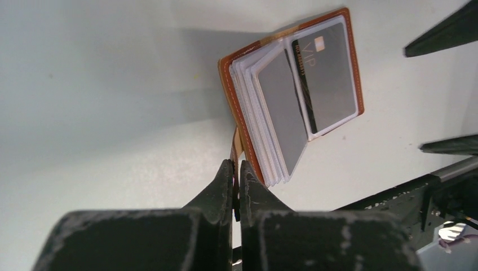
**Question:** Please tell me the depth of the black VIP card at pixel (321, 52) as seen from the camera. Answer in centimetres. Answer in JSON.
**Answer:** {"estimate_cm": 21.3}

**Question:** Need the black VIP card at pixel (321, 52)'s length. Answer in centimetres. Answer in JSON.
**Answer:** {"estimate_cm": 8.8}

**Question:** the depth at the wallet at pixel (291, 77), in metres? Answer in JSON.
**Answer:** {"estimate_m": 0.203}

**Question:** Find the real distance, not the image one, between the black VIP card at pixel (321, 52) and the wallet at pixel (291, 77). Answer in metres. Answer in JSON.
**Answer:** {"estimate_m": 0.040}

